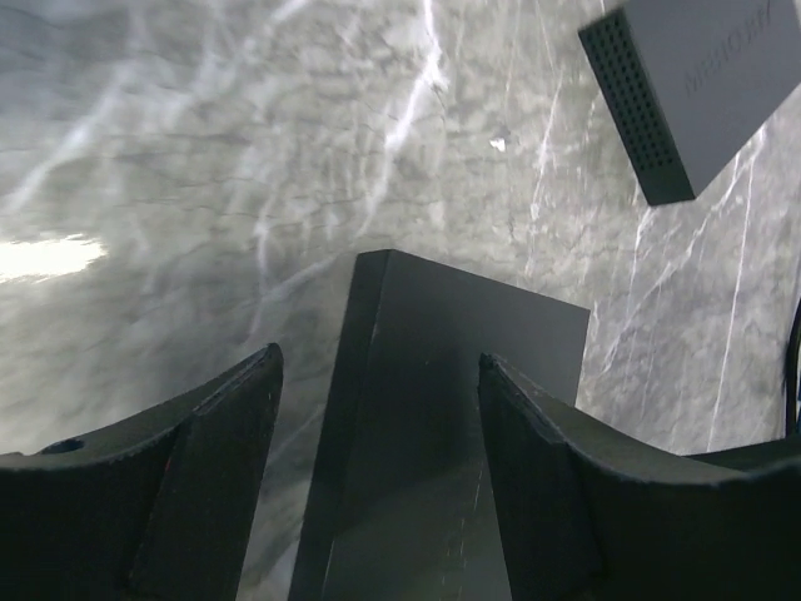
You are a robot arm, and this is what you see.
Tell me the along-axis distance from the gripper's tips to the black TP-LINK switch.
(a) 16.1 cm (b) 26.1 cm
a
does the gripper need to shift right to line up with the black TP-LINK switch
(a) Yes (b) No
a
